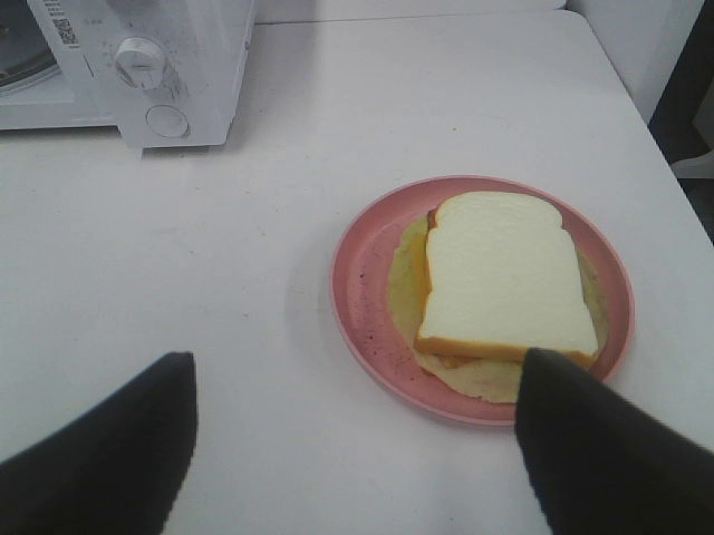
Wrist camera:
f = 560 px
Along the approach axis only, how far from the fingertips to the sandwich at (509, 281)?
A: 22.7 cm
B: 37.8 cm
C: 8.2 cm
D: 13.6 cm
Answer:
A
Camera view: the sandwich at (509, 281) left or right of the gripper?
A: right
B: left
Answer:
A
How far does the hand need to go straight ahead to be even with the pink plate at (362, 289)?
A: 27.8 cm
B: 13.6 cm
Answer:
A
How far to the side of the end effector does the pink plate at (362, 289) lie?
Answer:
Right: 1.0 cm.
